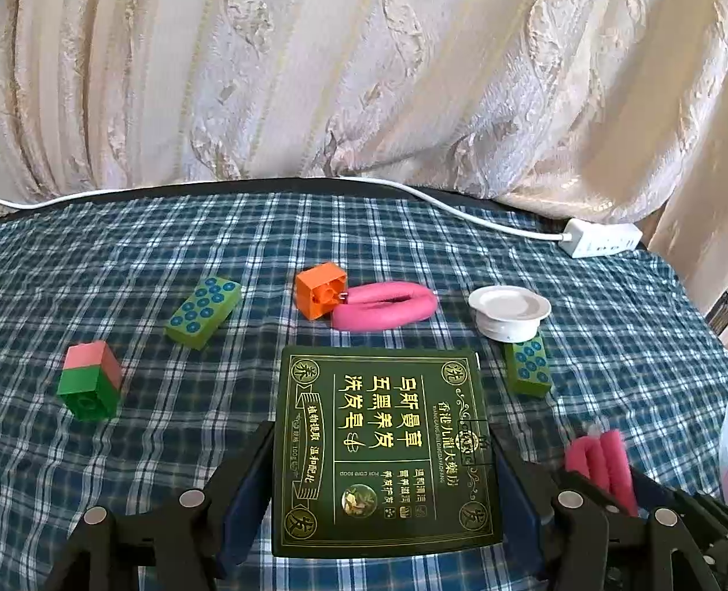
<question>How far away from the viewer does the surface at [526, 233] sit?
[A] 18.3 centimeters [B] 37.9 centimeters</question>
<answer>B</answer>
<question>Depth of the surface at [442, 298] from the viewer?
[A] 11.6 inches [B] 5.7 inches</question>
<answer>A</answer>
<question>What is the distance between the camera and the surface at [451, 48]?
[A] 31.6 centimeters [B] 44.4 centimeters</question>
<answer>A</answer>
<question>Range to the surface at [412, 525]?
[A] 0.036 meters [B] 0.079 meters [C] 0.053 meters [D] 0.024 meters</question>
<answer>B</answer>
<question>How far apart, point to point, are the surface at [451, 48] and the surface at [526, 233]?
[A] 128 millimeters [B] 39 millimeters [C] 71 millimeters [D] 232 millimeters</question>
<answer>D</answer>
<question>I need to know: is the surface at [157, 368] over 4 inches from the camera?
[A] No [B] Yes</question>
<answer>B</answer>
